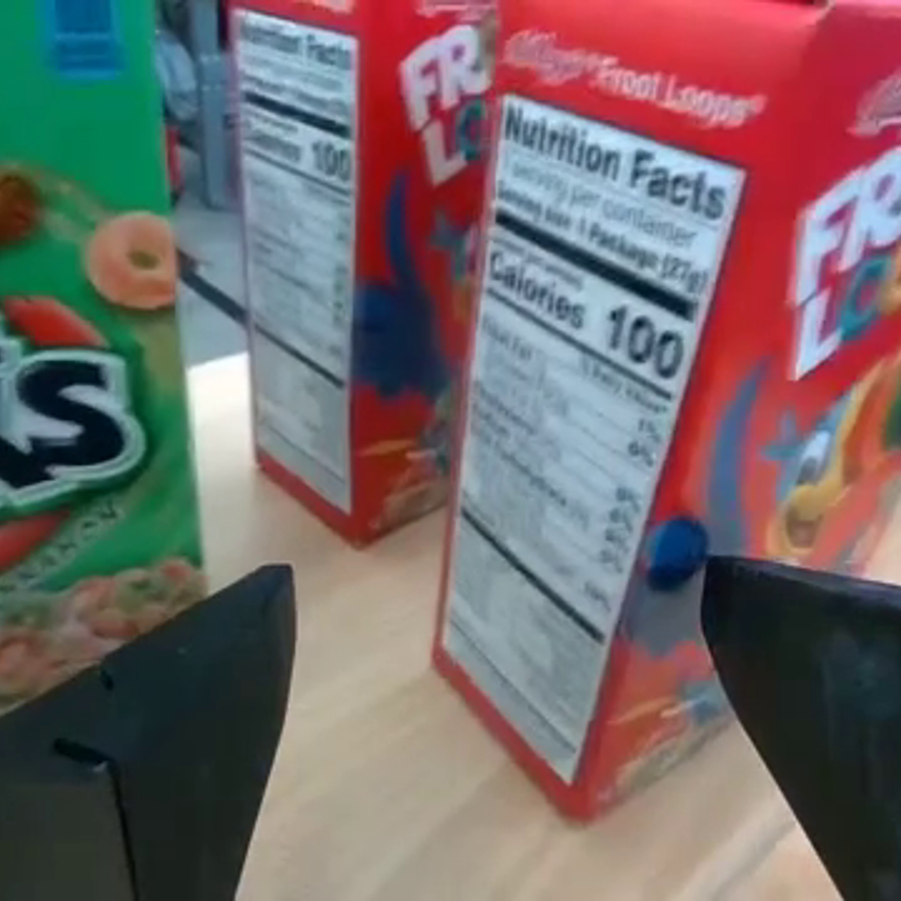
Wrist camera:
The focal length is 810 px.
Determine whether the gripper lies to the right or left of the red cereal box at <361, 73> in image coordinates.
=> right
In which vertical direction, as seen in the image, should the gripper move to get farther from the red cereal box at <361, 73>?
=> down
